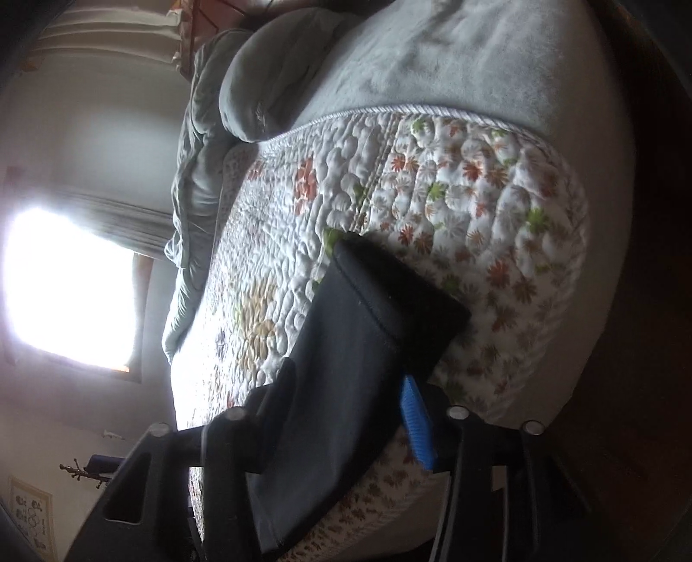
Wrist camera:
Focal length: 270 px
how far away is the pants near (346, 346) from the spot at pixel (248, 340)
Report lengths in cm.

around 22.0 centimeters

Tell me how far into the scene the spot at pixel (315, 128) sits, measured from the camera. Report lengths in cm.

around 30.3 centimeters

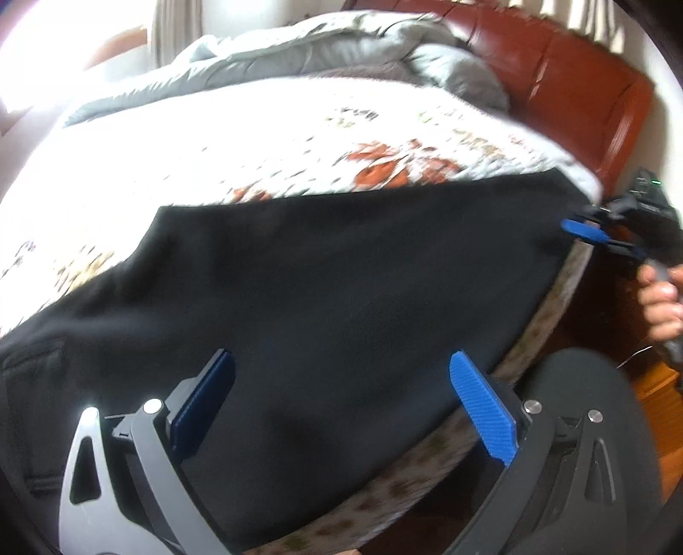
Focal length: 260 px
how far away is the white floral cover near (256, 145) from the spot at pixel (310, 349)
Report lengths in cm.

around 27.2 centimeters

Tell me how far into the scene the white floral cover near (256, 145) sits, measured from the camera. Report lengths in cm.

around 28.9 centimeters

